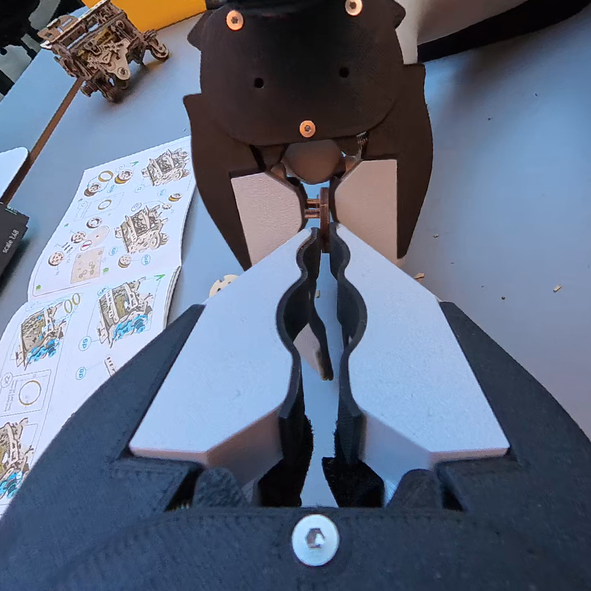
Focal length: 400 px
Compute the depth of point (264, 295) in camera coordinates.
10.0 cm.
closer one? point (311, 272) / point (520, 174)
Point (311, 272).
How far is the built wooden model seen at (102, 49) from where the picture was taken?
43.0 cm.
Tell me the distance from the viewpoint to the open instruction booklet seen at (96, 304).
29.4 cm.
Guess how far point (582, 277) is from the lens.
17.5 cm.
